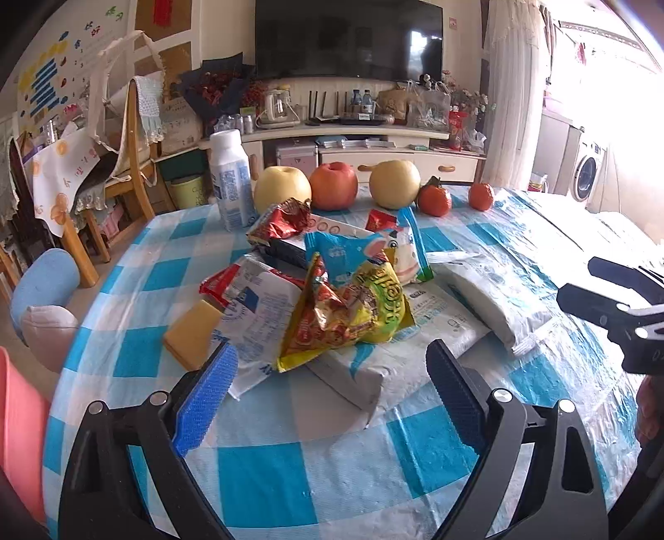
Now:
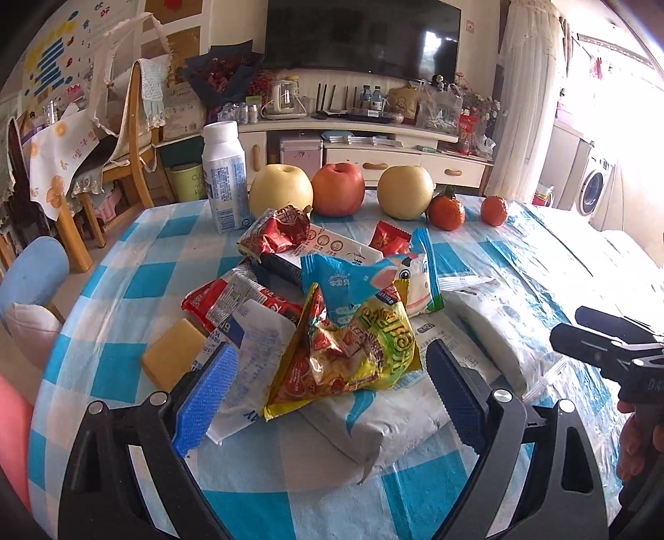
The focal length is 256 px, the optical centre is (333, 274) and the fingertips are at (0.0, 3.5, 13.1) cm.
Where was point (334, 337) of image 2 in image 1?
[335, 293]
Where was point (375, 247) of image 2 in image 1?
[368, 230]
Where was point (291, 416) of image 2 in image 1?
[301, 371]
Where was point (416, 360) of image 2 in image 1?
[409, 316]
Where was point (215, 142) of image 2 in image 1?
[221, 148]
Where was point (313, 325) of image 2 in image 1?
[317, 281]
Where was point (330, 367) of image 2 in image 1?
[332, 316]
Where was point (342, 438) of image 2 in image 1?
[347, 385]
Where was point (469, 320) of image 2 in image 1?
[457, 287]
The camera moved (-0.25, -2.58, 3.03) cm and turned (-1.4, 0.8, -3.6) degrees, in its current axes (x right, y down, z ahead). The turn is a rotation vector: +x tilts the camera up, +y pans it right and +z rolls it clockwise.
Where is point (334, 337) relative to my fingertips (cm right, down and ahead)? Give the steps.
Match in image 1: (335, 293)
Lens distortion: small
With the camera's turn undone = (335, 293) rotated by (1.4, -0.8, 3.6) degrees = (330, 287)
Shift in y = 287 - 337 = -50 px
Pixels from centre = 287 - 274 = 13 px
Depth = (focal length × move down - pixels from centre × move ahead) / shift = (256 × (-2.58) - 13 × 3.03) / (-50) = (-660.48 - 39.39) / (-50) = -699.87 / (-50) = 14.0 cm
Right of the camera = (x - centre x) × depth / focal length = (334 - 333) × 14.0 / 256 = 0.1 cm
Down from the camera = (y - centre y) × depth / focal length = (337 - 274) × 14.0 / 256 = 3.4 cm
Offset = (right, down, depth) - fingertips = (0.1, 3.4, 14.0) - (0.0, 3.5, 13.1) = (0.1, -0.1, 0.9) cm
Between the fingers? maybe
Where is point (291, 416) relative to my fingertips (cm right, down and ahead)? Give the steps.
Match in image 1: (301, 371)
Lens distortion: too large to triangulate
Estimated depth ≈ 14.6 cm
Right of the camera ≈ -2.7 cm
Down from the camera ≈ 9.2 cm
Offset = (right, down, depth) - fingertips = (-2.7, 9.2, 14.6) - (0.0, 3.5, 13.1) = (-2.7, 5.7, 1.5) cm
Between the fingers? no
